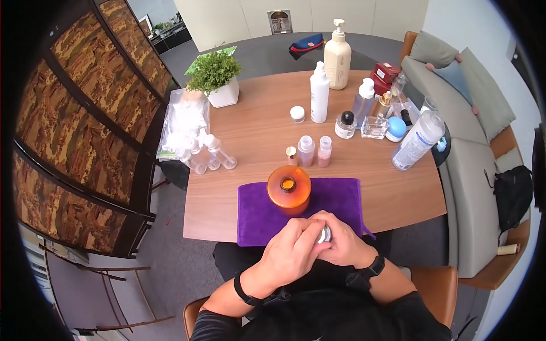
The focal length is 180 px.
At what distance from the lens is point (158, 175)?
1132 mm

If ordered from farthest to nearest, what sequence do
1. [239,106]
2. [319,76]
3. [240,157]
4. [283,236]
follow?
[239,106] > [240,157] > [319,76] > [283,236]

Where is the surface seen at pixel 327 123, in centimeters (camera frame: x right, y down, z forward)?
(13.3, -12.7, 47.2)

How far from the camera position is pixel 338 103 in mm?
516

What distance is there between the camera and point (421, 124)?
247 millimetres

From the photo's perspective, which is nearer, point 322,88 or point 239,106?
point 322,88

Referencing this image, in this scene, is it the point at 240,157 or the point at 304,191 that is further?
the point at 240,157

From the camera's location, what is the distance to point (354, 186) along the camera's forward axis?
383 mm

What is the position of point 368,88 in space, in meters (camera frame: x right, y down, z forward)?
(0.199, -0.178, 0.326)

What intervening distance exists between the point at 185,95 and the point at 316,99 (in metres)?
0.48

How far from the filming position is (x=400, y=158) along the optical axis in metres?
0.36

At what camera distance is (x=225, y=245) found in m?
0.48

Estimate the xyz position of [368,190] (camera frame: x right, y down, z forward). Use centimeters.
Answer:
(20.8, 5.2, 37.4)

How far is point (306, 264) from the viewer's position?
24.1cm

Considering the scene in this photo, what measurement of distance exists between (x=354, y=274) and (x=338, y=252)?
6.7 centimetres

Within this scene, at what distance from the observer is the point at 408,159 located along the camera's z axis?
1.085ft

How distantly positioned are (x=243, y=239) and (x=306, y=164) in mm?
232

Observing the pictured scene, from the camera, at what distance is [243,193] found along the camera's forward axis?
16.47 inches

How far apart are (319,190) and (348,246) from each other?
15.4 cm

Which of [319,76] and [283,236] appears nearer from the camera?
[283,236]

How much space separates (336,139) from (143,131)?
1365 mm

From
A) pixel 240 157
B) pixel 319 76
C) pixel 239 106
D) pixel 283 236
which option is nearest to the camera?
pixel 283 236

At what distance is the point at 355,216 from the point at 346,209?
1.10 inches
